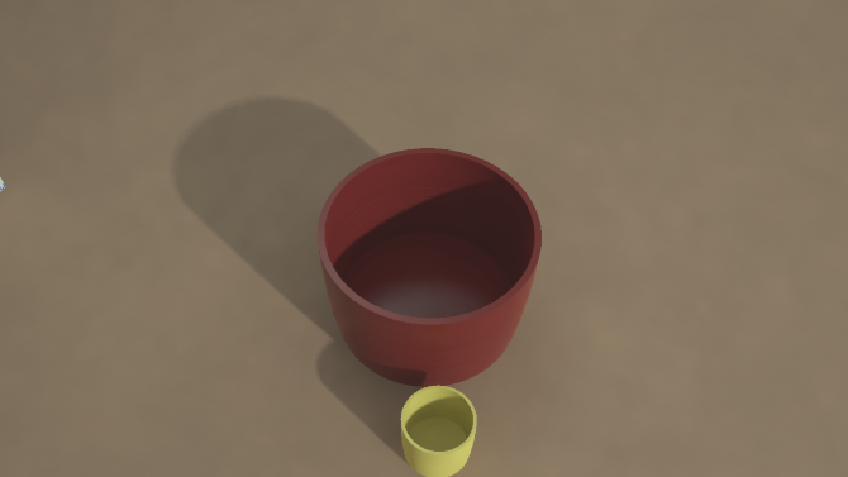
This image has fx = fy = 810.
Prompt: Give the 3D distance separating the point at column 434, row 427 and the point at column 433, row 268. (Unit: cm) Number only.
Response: 8.5

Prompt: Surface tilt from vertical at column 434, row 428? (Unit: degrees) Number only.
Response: 90

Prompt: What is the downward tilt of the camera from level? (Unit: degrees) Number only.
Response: 52

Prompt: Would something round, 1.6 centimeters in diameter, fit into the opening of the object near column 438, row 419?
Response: yes

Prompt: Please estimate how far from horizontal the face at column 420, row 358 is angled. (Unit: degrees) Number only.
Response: 87

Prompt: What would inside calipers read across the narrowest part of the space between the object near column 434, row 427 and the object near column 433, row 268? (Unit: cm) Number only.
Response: 1.1

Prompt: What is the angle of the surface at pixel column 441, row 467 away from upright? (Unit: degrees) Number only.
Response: 2

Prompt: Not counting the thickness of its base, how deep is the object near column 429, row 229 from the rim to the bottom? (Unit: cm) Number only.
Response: 5.5

